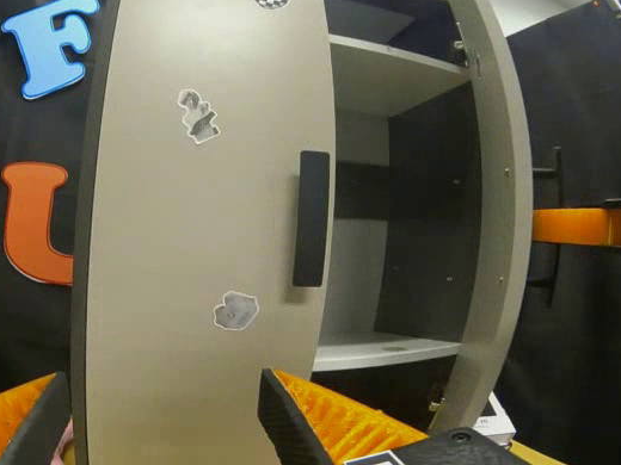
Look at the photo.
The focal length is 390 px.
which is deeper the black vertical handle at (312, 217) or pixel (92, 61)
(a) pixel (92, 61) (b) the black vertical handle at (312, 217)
(a)
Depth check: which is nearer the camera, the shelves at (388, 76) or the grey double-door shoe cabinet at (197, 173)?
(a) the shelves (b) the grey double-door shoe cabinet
(b)
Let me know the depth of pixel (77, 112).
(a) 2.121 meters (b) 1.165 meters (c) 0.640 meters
(c)
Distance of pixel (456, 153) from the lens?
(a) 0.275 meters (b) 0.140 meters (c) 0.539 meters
(c)
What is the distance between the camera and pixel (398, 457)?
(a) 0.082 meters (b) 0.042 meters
(a)
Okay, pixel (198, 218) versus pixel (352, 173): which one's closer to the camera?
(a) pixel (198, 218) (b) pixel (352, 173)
(a)
